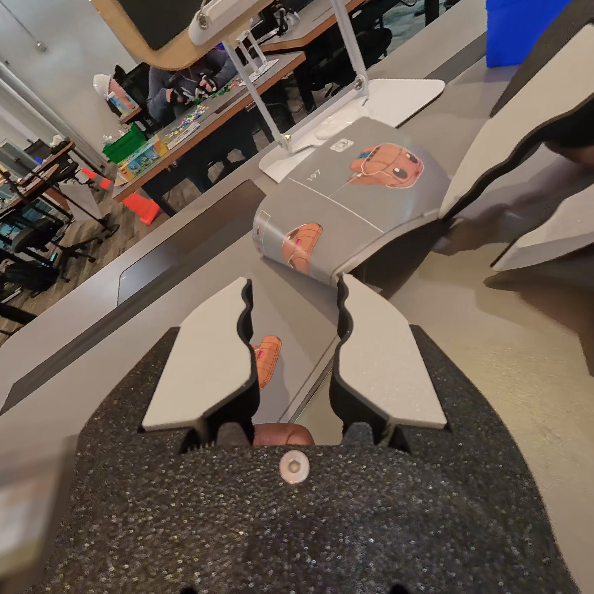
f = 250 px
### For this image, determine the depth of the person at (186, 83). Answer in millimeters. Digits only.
1638

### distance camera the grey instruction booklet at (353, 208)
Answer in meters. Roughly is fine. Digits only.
0.17

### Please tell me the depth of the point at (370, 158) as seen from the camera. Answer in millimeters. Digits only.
182

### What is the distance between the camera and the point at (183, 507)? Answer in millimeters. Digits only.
44

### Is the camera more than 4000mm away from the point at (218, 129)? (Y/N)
N

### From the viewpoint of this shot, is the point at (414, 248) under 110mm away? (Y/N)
N

